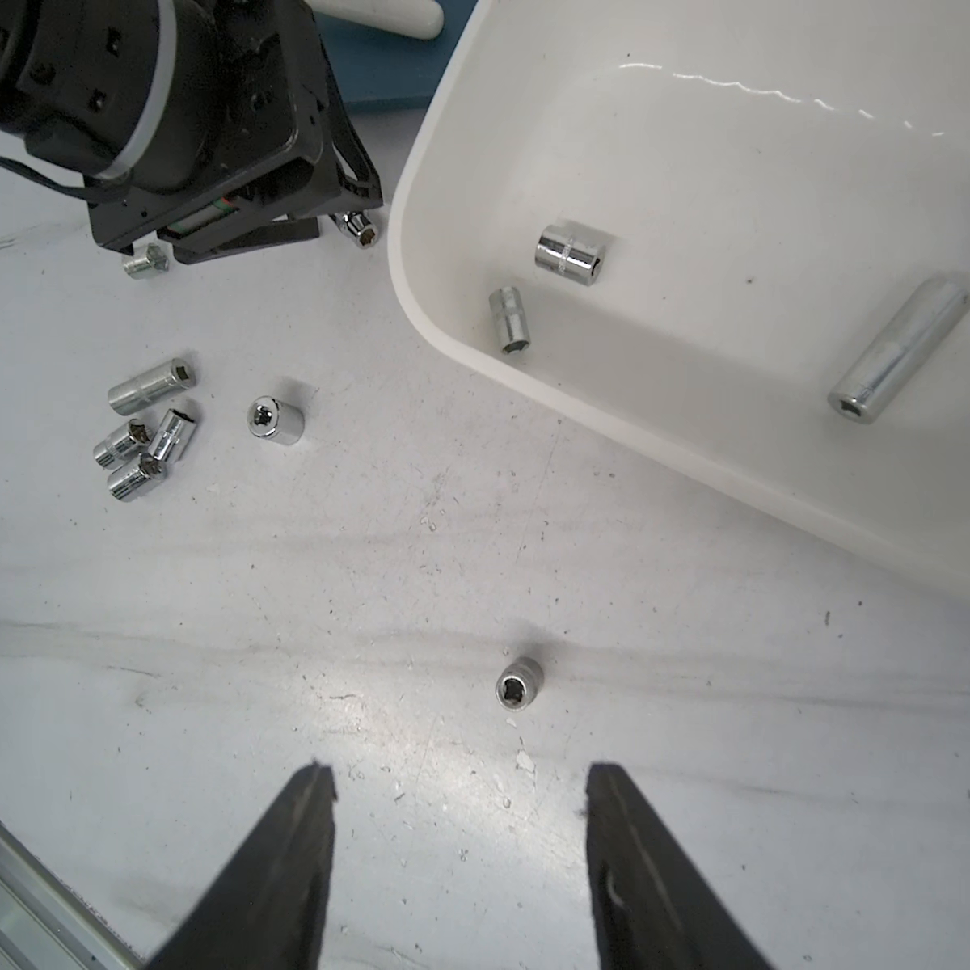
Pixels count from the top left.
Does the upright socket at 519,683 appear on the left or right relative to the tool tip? right
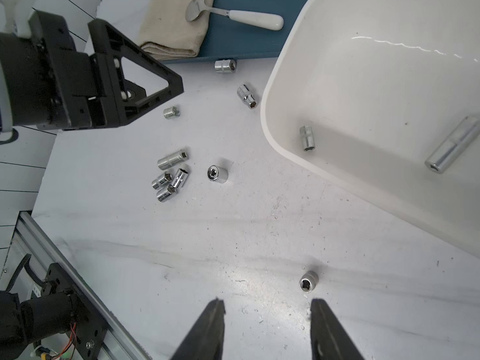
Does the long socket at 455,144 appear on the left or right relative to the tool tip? right
